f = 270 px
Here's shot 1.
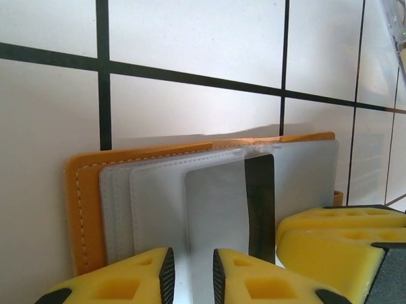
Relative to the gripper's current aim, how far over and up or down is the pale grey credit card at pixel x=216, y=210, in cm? Right: 1.0cm, then up: 0.7cm.
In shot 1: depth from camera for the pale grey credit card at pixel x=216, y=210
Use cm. 10.9cm.
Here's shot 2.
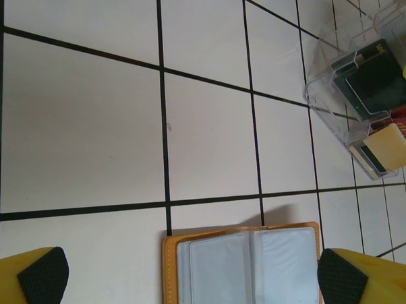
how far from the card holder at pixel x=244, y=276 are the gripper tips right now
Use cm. 13.3cm.
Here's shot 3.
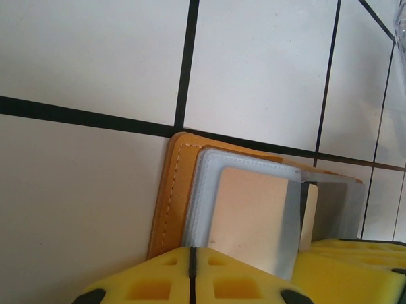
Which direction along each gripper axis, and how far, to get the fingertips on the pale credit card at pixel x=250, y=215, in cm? Right: 2.3cm, then up: 0.7cm, then forward: 1.7cm.
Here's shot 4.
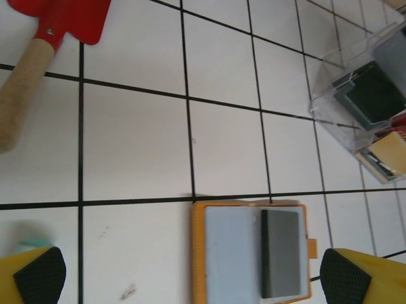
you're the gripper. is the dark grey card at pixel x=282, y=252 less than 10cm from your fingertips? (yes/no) No.
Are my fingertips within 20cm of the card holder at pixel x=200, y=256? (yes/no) Yes.
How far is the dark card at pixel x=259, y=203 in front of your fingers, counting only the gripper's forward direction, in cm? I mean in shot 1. 3.5cm.
